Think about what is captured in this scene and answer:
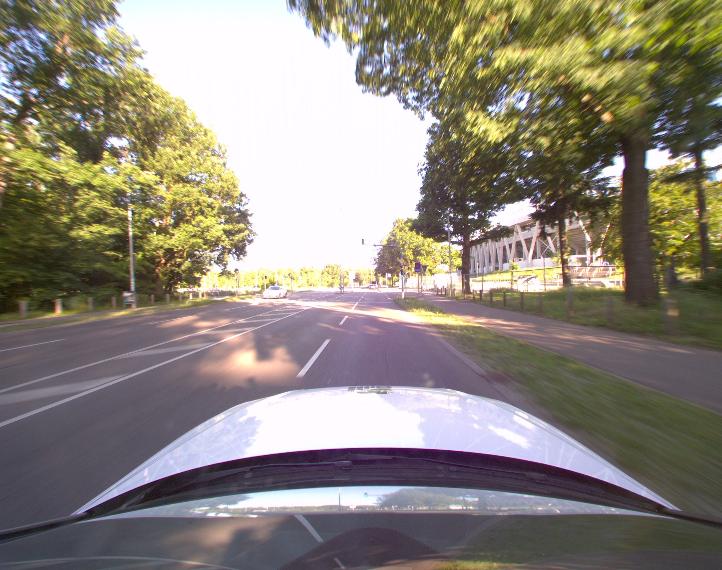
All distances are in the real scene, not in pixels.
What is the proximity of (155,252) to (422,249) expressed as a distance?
59535 millimetres

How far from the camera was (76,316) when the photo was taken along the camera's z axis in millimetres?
13712

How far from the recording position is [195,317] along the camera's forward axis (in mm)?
12623

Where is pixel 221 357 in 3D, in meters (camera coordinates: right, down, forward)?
(-3.11, 1.57, 5.81)

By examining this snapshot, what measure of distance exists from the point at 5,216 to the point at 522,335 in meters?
25.1

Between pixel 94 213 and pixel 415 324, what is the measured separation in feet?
81.8

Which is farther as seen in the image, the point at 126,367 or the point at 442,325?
the point at 442,325

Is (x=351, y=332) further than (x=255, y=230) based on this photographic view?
No

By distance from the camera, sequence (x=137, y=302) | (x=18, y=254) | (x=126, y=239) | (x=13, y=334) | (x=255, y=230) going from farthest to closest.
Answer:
(x=255, y=230)
(x=126, y=239)
(x=137, y=302)
(x=18, y=254)
(x=13, y=334)

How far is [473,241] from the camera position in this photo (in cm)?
2653

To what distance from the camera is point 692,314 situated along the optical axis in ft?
23.9

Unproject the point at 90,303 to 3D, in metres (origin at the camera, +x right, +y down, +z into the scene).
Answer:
(-18.22, 1.31, 17.87)

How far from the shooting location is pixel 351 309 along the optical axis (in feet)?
53.9

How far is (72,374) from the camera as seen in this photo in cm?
470

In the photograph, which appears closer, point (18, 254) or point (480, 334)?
point (480, 334)

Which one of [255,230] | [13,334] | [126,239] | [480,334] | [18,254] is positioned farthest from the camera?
[255,230]

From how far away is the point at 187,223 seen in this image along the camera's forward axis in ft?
78.1

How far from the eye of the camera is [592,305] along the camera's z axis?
11.4 m

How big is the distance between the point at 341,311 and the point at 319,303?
6876mm

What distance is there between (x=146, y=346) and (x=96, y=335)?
2928mm

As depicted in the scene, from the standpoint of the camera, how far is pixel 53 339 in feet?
25.0

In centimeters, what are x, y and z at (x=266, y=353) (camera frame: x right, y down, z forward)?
(-224, 156, 606)

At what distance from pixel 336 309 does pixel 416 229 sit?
18.1 metres
